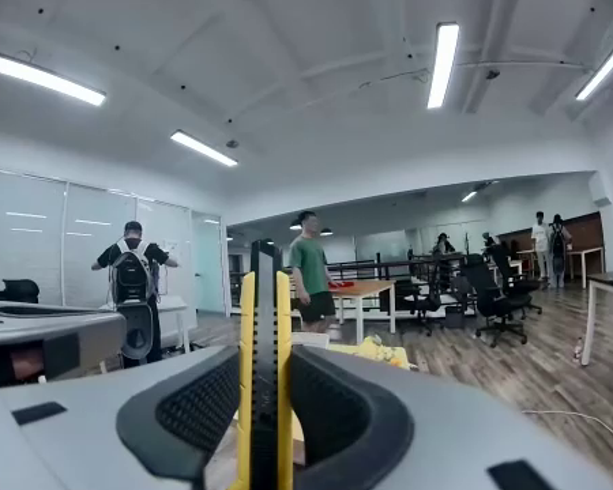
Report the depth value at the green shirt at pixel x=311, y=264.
roughly 7.0 feet
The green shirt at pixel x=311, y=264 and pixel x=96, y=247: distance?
roughly 9.8 feet
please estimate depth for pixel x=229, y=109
roughly 10.1 feet
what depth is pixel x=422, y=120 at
roughly 11.3 feet
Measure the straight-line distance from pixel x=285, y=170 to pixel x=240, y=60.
roughly 7.8 feet
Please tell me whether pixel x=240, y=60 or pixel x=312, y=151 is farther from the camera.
pixel x=312, y=151
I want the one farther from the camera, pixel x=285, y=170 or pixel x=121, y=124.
pixel x=285, y=170
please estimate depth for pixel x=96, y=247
roughly 6.5 feet
